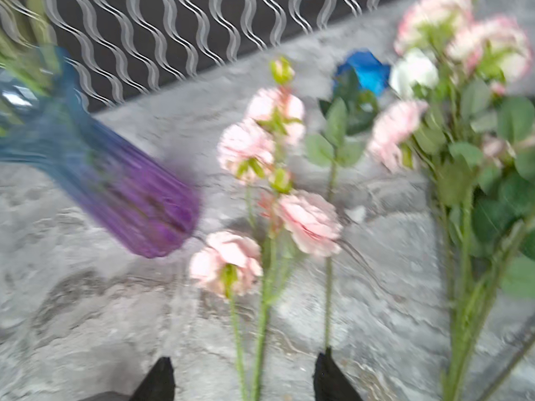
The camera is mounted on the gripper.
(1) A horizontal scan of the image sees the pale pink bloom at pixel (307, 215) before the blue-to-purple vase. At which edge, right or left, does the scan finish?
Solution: left
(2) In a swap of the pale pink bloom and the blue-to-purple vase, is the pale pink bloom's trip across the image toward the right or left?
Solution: left
